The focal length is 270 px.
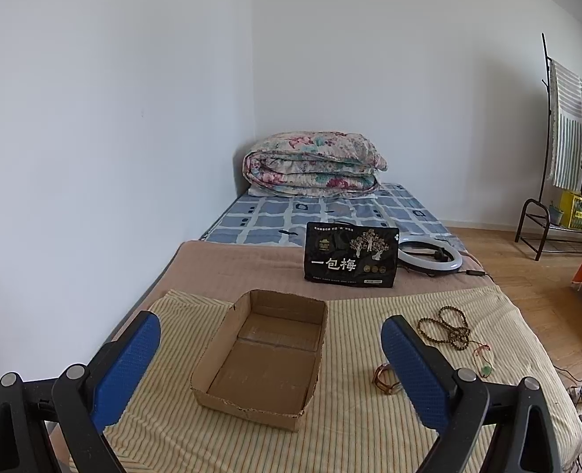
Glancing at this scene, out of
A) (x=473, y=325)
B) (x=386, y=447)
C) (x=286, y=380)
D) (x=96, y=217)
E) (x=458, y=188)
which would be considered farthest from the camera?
(x=458, y=188)

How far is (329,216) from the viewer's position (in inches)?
45.63

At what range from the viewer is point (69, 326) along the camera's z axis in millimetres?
356

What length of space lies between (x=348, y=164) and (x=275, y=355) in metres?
1.09

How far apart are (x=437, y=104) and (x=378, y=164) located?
0.84 meters

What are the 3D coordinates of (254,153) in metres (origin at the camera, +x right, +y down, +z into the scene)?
(-0.178, -0.410, 1.303)

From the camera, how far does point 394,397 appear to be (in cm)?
36.9

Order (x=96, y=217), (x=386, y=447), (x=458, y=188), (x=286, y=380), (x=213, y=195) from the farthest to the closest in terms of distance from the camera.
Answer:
1. (x=458, y=188)
2. (x=213, y=195)
3. (x=96, y=217)
4. (x=286, y=380)
5. (x=386, y=447)

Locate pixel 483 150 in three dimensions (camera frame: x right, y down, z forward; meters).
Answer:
(1.470, -0.642, 1.621)

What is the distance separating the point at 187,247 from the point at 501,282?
1.58 m

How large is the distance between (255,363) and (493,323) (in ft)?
1.80

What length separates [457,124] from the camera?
1.58 meters

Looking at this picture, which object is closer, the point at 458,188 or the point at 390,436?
the point at 390,436

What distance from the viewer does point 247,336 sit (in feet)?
1.62

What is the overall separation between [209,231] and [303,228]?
0.36 m

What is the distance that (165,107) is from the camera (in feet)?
2.13

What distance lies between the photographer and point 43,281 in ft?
0.99

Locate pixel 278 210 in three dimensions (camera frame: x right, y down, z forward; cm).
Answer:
(-5.6, -11.7, 122.4)

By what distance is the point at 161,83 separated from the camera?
0.60 meters

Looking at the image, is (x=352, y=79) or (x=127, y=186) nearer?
(x=127, y=186)

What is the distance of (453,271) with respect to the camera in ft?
2.29

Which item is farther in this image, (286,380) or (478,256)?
(478,256)

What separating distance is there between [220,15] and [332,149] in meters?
0.85
